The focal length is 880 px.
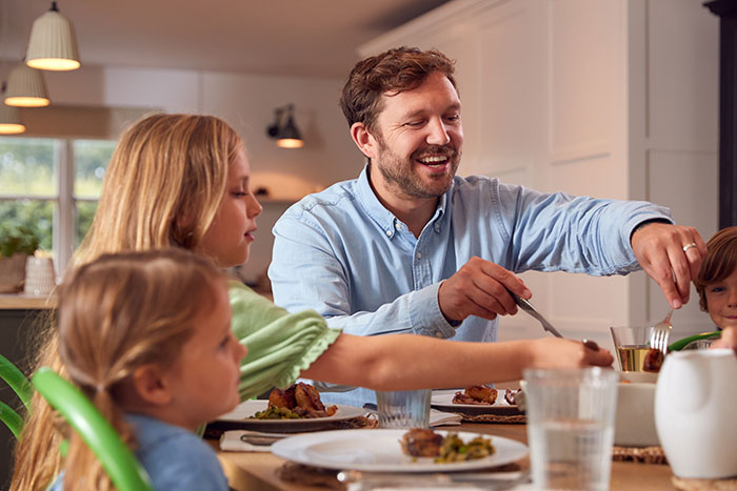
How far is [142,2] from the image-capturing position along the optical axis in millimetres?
5684

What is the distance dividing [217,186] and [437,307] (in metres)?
0.46

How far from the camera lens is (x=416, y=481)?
0.76 metres

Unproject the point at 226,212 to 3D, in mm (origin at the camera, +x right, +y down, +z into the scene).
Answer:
(-200, -46, 1238)

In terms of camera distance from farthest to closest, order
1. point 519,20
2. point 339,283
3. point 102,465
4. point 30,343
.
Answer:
point 519,20 > point 30,343 > point 339,283 > point 102,465

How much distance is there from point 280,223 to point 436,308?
22.9 inches

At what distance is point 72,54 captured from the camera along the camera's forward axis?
153 inches

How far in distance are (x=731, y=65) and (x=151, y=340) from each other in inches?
137

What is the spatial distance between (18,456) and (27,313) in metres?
2.58

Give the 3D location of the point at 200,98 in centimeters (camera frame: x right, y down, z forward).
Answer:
(-151, -133, 790)

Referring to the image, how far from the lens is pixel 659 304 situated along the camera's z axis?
383cm

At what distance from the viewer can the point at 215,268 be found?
0.95 m

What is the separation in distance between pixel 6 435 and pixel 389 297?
7.10 ft

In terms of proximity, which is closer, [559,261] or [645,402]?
[645,402]

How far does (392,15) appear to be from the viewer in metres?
6.01

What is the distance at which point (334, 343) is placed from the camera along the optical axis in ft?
3.67

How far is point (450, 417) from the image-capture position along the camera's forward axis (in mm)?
1264

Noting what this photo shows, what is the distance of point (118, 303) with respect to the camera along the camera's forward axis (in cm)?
83

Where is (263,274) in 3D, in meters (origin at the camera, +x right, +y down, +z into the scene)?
(-0.91, 0.26, 7.66)

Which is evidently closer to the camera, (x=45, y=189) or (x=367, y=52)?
(x=367, y=52)

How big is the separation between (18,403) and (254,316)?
2.62m

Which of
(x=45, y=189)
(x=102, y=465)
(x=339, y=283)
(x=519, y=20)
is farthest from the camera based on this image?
(x=45, y=189)

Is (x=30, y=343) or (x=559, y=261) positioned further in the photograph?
(x=30, y=343)
